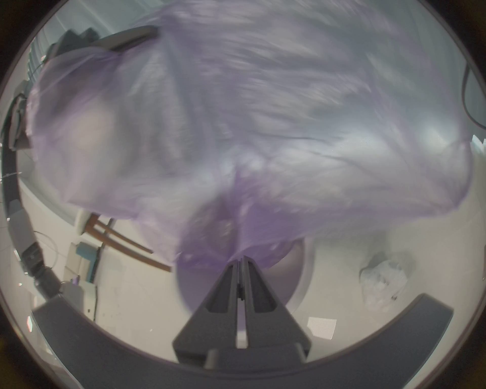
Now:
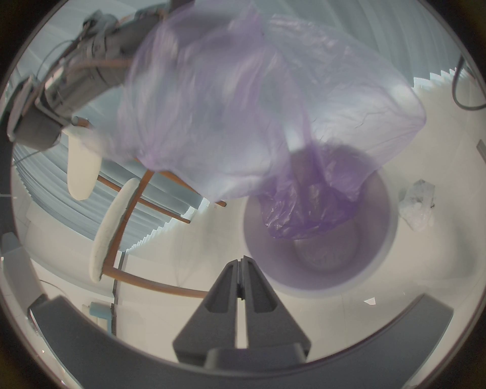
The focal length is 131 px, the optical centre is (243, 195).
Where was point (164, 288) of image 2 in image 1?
[129, 253]
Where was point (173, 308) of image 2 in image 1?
[143, 268]
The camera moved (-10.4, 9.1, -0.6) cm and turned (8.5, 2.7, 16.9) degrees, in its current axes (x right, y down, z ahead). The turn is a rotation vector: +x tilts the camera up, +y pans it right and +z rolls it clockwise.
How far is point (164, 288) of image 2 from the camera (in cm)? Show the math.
Match in image 1: (129, 253)
Lens distortion: too large to triangulate
Depth ≈ 28.9 cm
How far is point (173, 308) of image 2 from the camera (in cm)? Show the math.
Match in image 1: (143, 268)
Lens distortion: too large to triangulate
Depth ≈ 55.8 cm
